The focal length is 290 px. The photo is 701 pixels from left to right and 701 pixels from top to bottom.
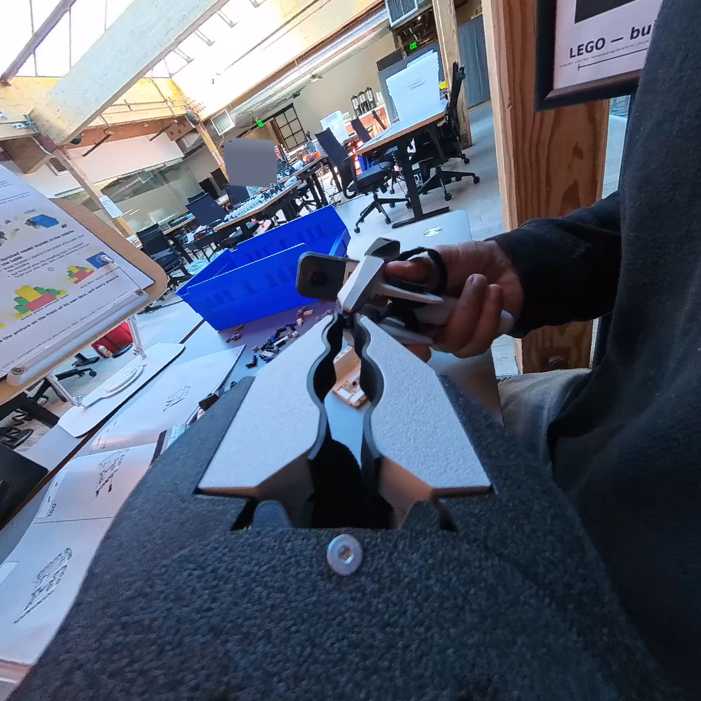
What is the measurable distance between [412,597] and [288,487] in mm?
32

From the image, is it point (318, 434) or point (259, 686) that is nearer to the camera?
point (259, 686)

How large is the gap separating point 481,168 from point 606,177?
1795mm

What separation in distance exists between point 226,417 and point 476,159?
4.719m

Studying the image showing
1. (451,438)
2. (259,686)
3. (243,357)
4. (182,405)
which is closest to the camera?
(259,686)

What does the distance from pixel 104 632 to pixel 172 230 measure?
5.864m

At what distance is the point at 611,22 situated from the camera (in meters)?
0.366

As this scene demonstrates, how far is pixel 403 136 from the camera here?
97.20 inches

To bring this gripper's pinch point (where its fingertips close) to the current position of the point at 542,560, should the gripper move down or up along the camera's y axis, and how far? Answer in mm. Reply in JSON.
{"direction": "down", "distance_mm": 52}

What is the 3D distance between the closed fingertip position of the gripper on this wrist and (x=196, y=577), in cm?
12.0

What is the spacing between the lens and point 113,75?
4.549 m

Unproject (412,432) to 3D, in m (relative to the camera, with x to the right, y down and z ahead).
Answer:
(0.016, 0.021, 0.077)

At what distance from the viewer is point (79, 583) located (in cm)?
25.3

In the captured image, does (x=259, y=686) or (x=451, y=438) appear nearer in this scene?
(x=259, y=686)

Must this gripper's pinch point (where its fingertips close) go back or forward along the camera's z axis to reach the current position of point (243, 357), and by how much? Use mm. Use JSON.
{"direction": "forward", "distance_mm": 313}

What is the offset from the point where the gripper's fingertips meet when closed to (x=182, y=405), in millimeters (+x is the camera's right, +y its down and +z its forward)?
(-233, 91, 255)

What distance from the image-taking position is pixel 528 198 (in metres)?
0.664

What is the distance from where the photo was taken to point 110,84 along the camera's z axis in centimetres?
463.1

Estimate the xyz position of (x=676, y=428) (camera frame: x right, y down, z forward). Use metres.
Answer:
(0.143, 0.034, 0.129)

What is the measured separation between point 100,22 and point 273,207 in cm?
475.3

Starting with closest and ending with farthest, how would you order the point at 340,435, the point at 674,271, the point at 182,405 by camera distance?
the point at 674,271
the point at 340,435
the point at 182,405

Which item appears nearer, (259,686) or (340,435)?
(259,686)

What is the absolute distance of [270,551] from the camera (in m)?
0.050

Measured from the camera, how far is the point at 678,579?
12.1cm

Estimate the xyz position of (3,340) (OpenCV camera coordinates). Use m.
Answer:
(-0.479, -0.014, 0.406)

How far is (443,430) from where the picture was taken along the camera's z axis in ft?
0.254

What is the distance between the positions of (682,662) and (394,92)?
434.3 centimetres
